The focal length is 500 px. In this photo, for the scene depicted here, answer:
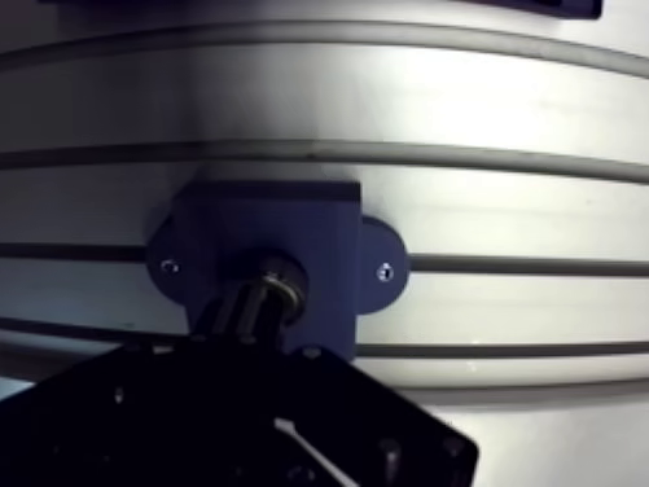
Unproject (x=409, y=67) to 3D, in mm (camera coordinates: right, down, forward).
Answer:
(34, -70, 187)

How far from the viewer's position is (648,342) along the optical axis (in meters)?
0.236

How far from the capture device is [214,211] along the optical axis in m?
0.191

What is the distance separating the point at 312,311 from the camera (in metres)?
0.206

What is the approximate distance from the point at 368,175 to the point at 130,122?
106 mm

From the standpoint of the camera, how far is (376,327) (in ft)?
0.778

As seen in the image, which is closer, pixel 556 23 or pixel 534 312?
pixel 556 23

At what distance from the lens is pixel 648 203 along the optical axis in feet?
0.662

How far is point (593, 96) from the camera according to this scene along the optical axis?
184mm

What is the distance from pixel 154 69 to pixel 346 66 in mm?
80

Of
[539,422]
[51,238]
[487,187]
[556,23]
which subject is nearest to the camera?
[556,23]

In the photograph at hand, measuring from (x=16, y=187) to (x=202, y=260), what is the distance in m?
0.114

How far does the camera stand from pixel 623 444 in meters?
0.254

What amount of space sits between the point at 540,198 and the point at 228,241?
136mm

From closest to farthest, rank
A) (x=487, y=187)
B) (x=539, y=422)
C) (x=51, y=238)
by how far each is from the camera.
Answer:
(x=487, y=187), (x=51, y=238), (x=539, y=422)

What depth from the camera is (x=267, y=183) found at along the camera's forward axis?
8.01 inches

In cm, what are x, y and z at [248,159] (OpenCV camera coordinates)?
(-3.2, -3.5, 20.7)

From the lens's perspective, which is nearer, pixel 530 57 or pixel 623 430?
pixel 530 57

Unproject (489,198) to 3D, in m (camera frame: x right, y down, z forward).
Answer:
(0.071, -0.020, 0.207)

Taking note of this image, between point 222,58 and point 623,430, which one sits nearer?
point 222,58

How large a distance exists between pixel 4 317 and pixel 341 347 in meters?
0.205

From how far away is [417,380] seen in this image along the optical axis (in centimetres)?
25.1

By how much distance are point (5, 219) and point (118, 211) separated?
0.238 feet
